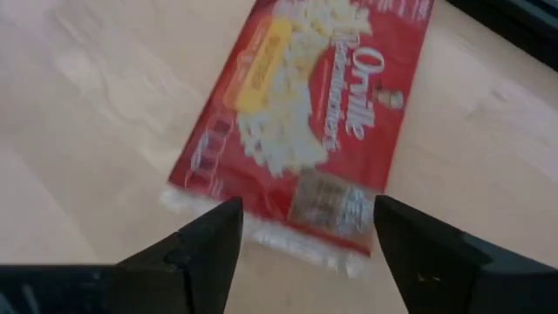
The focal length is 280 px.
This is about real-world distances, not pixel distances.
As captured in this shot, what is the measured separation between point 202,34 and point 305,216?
0.13 metres

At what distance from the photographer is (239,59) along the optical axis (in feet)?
0.51

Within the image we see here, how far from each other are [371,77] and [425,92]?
3.8 cm

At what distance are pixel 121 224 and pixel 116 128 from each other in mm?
54

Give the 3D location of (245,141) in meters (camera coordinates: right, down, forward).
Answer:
(-0.017, -0.008, 0.141)

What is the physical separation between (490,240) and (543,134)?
6.9cm

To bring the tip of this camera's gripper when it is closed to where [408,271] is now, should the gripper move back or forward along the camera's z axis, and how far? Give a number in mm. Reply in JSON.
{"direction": "back", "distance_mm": 27}

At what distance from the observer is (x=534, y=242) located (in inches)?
5.33

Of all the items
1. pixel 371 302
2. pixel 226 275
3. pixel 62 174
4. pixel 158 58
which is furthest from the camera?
pixel 158 58

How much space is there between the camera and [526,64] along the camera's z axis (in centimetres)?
16.5

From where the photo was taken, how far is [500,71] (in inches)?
6.46

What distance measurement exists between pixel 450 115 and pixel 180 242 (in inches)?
6.10

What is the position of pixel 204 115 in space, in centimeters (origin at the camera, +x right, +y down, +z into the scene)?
(-3.9, -2.2, 14.6)

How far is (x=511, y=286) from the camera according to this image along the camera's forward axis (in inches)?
1.96

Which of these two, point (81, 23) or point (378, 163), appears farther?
point (81, 23)

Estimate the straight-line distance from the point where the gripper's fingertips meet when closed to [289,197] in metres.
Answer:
0.03

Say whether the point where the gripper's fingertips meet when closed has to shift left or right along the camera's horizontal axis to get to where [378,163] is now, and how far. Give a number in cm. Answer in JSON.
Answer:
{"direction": "right", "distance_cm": 3.7}

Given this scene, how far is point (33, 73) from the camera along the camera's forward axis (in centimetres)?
16.8

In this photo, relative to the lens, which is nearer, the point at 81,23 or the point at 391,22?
the point at 391,22

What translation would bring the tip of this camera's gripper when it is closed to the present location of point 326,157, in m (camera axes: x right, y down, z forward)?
(0.012, -0.019, 0.026)

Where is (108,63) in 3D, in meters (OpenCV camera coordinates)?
(-0.105, -0.058, 0.170)

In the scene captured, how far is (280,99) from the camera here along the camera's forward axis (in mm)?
146

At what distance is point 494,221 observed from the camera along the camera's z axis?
0.14 metres

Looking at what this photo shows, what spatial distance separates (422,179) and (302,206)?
0.07 meters

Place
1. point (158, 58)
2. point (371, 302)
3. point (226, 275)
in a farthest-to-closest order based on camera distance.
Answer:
point (158, 58) → point (371, 302) → point (226, 275)

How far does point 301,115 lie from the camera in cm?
14.2

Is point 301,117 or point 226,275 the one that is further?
point 301,117
